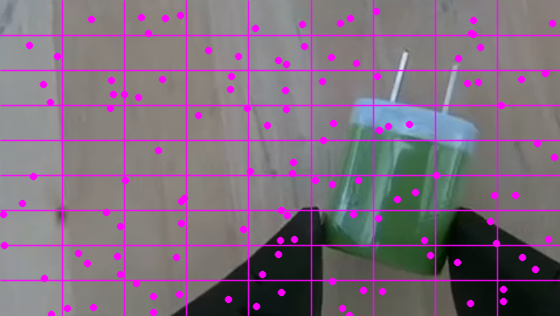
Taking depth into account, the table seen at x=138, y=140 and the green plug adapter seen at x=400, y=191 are 78 mm apart.
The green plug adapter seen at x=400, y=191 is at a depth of 93 mm.
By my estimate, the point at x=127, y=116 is 138 mm from the camera.
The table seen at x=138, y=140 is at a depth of 136 mm.
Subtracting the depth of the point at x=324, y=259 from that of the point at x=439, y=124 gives -31 mm.
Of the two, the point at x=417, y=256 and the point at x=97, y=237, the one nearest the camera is the point at x=417, y=256.
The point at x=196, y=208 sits 131 mm from the camera.
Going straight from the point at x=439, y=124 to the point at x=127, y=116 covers 89 mm.
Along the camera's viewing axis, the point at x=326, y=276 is 122 mm out.
